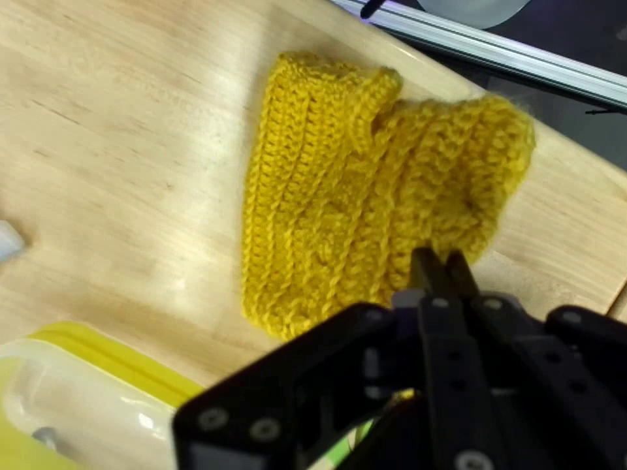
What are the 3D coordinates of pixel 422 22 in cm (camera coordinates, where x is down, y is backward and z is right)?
(-20.9, -46.4, 10.7)

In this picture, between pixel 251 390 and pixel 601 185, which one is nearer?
pixel 251 390

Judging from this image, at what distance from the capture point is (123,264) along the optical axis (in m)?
0.361

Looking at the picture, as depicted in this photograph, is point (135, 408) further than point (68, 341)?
Yes

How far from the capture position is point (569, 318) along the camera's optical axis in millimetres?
115

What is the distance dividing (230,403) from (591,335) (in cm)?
8.3

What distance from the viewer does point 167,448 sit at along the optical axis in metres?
0.080

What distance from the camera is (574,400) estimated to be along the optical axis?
8.1 centimetres

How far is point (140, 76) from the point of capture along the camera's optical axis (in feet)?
1.095

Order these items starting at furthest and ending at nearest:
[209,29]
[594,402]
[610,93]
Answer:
[610,93] > [209,29] > [594,402]

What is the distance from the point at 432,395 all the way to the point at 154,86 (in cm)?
31.0

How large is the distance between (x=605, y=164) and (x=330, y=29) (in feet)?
0.734

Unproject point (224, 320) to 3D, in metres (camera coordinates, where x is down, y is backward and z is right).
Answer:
(0.065, -0.370, -0.067)

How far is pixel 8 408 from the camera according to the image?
0.381 meters

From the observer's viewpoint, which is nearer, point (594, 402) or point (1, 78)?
point (594, 402)

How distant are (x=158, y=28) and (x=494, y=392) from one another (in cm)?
31.9

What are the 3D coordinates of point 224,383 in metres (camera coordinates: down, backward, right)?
(0.030, -0.098, -0.018)

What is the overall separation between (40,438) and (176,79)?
0.965 ft

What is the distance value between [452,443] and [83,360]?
30.0 cm

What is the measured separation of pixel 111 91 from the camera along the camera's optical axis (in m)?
0.336

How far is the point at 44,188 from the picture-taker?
0.350m

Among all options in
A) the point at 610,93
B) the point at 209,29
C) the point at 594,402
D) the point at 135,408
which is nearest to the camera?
the point at 594,402

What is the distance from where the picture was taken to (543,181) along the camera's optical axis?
34.4 centimetres
